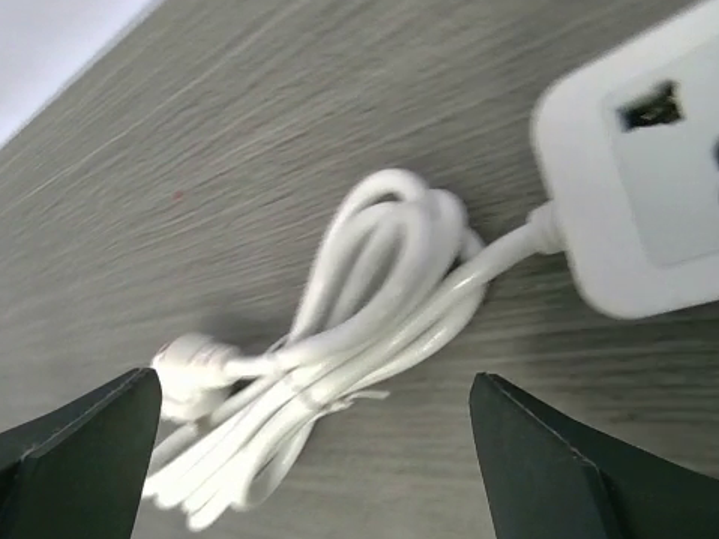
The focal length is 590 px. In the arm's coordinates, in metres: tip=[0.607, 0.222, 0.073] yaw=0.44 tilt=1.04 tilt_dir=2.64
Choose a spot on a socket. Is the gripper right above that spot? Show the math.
Socket: at (670, 140)
Going straight down, the gripper lands at: (375, 371)
Gap right in the picture ~ 0.075 m
Gap up in the picture ~ 0.053 m
Picture right, in the arm's axes = (cos(yaw), sin(yaw)) = (cos(0.44), sin(0.44)) = (0.905, 0.426)
Picture up, in the arm's axes = (-sin(yaw), cos(yaw)) = (-0.426, 0.905)
Move = gap right * picture right + gap up * picture up = 0.075 * (0.905, 0.426) + 0.053 * (-0.426, 0.905) = (0.045, 0.080) m
Target = tip + move = (0.607, 0.222) + (0.045, 0.080) = (0.652, 0.302) m
Length of the move = sqrt(0.045**2 + 0.080**2) = 0.092 m
Lined up (within 0.02 m)? 0.092 >= 0.02, so no
